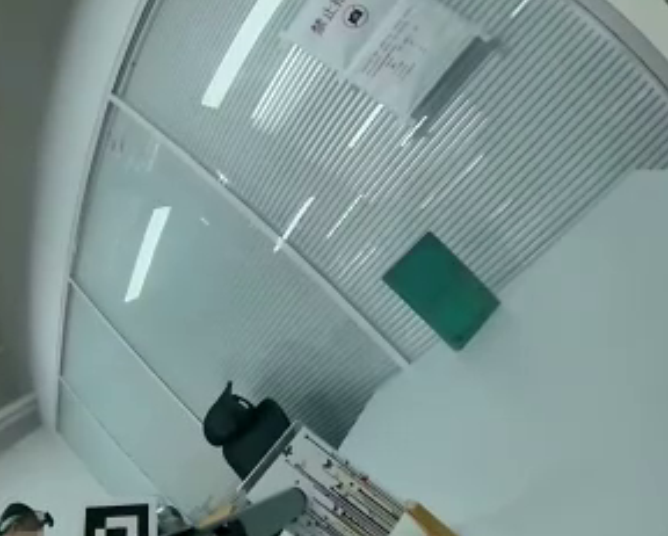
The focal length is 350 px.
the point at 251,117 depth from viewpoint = 1.21 m.
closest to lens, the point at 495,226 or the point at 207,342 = The point at 495,226.
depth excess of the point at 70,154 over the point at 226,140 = 0.36 m.
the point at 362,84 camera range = 1.03 m.
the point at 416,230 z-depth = 1.07 m.
